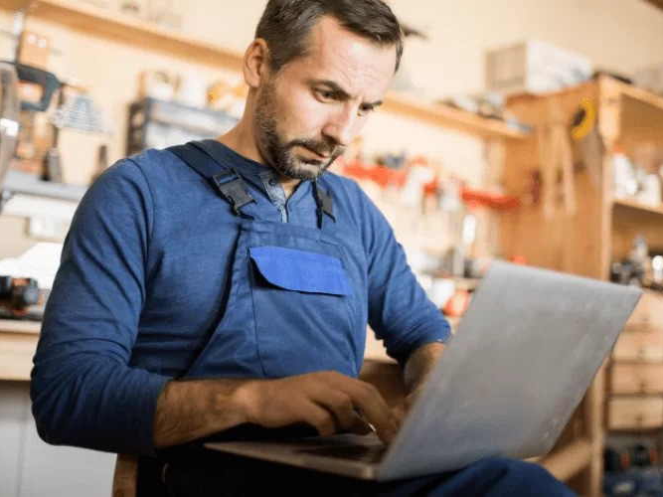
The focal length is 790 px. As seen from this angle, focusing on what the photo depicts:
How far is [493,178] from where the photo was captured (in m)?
3.65

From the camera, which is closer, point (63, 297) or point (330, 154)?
point (63, 297)

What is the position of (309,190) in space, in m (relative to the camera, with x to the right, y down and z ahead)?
(-0.04, -0.10, 1.35)

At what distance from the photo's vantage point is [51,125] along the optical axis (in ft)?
7.53

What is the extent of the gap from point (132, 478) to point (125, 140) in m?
1.73

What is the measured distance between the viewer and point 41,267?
2.13 meters

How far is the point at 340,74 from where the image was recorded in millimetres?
1214

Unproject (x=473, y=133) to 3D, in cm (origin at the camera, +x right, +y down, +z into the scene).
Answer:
(65, -53, 359)

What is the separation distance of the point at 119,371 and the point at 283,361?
0.26 m

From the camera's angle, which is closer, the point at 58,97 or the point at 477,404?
the point at 477,404

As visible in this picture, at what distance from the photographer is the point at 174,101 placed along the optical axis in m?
2.43

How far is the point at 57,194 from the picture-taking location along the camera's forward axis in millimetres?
2166

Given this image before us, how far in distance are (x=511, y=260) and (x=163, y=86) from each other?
1.69 meters

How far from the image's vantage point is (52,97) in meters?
2.12

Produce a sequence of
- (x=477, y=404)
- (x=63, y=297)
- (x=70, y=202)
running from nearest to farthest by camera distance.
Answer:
(x=477, y=404)
(x=63, y=297)
(x=70, y=202)

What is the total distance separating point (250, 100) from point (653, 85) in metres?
3.09

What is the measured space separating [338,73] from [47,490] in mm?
1588

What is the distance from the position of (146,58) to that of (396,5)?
119 centimetres

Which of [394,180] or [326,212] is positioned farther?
[394,180]

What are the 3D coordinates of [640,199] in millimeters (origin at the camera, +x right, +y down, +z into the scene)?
(1398, -223, 3523)

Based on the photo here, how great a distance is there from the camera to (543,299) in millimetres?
821

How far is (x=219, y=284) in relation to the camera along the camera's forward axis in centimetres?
114

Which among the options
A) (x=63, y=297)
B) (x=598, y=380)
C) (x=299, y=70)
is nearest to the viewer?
(x=63, y=297)
